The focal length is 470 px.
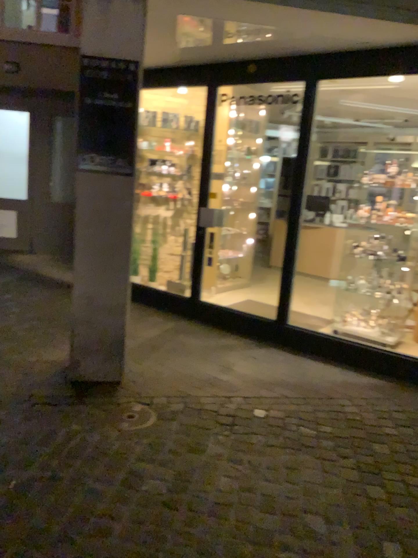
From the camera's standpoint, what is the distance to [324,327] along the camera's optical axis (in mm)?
4098

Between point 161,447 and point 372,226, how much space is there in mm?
2978

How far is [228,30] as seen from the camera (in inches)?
131

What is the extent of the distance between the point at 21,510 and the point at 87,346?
4.12ft

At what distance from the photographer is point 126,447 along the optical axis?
7.73ft

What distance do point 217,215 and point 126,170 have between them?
1712mm

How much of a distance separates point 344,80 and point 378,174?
37.8 inches

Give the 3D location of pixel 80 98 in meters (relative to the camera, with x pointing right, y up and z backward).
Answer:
(-0.76, 1.04, -2.78)

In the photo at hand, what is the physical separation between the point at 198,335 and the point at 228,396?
1.13 metres

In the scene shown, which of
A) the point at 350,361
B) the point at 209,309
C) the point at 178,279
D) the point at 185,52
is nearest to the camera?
the point at 350,361

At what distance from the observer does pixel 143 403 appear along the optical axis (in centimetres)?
281

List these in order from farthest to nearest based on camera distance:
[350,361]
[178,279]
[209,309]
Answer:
[178,279] > [209,309] > [350,361]

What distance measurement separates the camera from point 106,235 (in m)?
2.92

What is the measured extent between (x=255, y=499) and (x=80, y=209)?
1.91m

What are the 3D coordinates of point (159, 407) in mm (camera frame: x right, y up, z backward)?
(-293, -801, -2779)

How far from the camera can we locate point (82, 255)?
9.67ft

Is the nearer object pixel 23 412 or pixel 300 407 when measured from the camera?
pixel 23 412

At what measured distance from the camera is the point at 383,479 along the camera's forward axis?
2.29 meters

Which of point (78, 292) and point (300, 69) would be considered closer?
point (78, 292)

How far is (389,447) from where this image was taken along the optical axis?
2568 mm

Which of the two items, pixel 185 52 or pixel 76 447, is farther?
pixel 185 52

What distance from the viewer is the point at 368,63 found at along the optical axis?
11.4 ft

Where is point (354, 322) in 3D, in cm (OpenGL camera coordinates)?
(139, -47, -443)
